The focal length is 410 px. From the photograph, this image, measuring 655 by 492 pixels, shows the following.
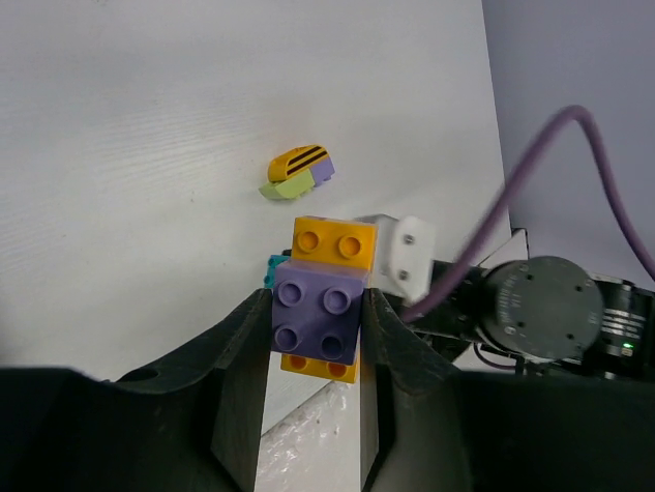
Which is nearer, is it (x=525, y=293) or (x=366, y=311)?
(x=366, y=311)

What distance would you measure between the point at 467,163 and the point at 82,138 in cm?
56.0

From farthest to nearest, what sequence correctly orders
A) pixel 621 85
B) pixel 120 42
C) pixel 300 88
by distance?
pixel 621 85 → pixel 300 88 → pixel 120 42

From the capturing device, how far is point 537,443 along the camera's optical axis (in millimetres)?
31

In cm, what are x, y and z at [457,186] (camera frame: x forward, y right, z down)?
(65.8, 21.1, -9.6)

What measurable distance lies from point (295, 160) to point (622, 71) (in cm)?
55.2

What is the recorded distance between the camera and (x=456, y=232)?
66.4 centimetres

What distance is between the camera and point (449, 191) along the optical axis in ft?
2.115

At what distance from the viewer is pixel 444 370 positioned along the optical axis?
7.8cm

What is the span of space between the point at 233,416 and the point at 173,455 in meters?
0.031

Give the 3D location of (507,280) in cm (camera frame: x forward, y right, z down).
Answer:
(23.7, 10.6, 2.0)

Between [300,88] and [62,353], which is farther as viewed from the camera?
[300,88]

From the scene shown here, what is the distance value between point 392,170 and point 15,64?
1.338 feet

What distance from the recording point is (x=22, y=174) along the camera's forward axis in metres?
0.284

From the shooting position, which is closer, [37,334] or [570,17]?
[37,334]

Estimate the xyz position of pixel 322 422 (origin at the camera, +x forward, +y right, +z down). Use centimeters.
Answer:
(48.8, -0.6, 21.4)

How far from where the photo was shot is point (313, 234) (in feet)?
0.522

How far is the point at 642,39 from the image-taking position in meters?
0.586

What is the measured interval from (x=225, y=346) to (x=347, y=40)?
0.474m

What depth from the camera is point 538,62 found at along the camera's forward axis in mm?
688

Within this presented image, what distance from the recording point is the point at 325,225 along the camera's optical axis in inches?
6.21

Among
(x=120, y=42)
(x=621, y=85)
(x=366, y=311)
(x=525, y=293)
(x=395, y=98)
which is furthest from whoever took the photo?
(x=621, y=85)

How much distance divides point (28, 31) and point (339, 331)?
0.313 meters
